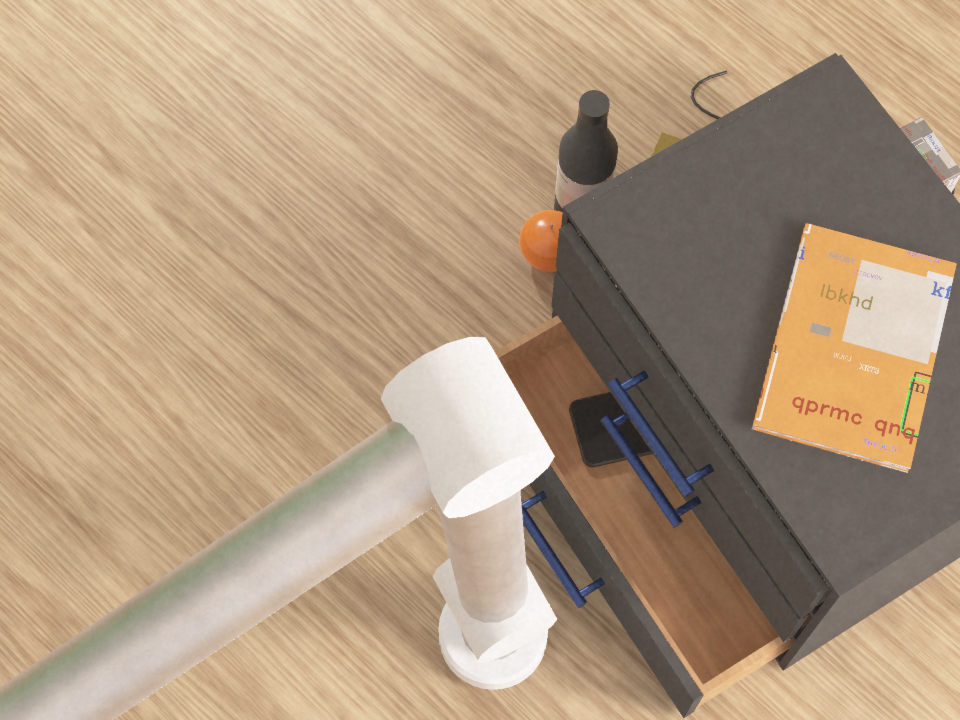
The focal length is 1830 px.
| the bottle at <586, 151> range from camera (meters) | 1.83 |
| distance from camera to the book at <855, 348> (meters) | 1.60 |
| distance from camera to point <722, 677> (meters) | 1.73 |
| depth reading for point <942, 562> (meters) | 1.79 |
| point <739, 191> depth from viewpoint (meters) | 1.67 |
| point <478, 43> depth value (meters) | 2.07 |
